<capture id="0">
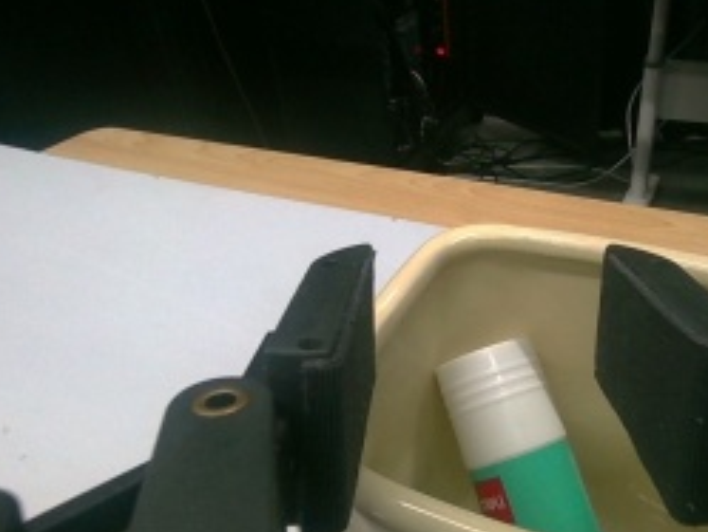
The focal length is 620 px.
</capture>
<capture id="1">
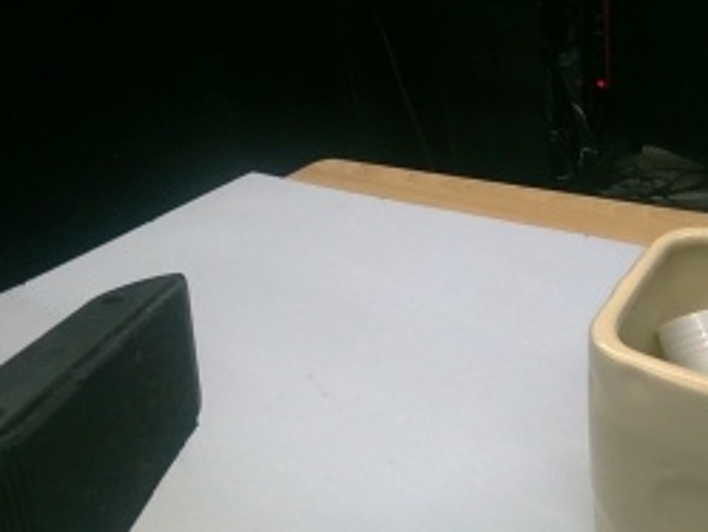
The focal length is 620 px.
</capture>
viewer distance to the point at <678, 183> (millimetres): 1865
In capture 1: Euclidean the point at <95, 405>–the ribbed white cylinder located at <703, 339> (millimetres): 190
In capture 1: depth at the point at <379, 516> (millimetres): 262
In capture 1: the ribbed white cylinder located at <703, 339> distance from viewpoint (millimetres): 194
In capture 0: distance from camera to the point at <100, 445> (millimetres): 254
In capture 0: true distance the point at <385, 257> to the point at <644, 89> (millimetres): 1341
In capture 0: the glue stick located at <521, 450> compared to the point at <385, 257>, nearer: glue stick located at <521, 450>
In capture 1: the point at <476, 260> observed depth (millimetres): 427
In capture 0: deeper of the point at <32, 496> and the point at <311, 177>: point at <311, 177>
